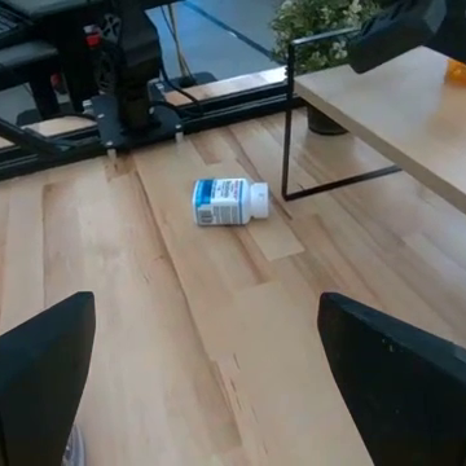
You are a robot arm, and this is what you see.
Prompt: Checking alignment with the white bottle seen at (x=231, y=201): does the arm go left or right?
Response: Right

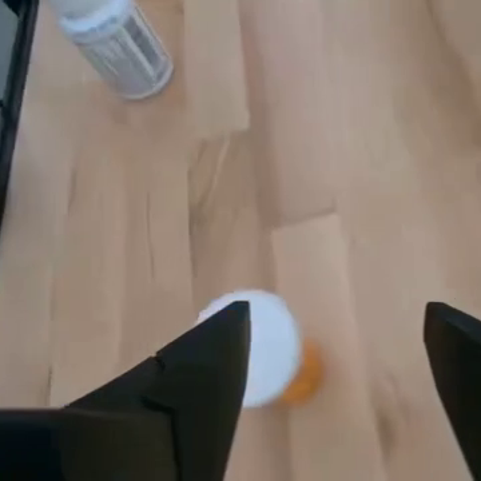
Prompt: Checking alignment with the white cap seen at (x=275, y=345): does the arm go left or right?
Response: Left

